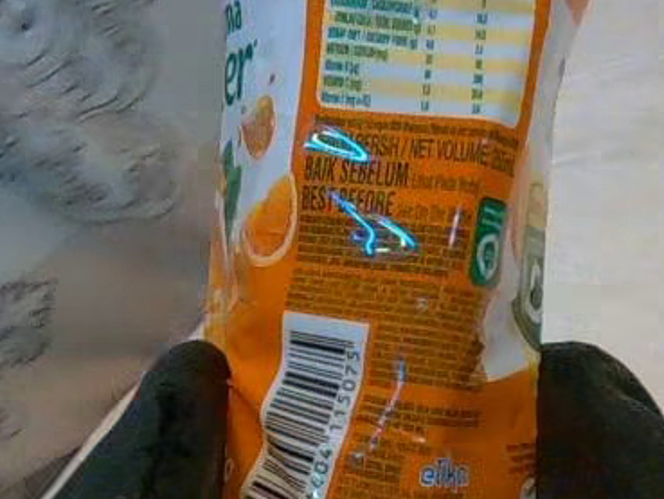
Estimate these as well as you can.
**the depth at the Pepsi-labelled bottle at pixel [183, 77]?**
No Pepsi-labelled bottle visible.

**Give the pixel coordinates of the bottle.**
[394, 224]

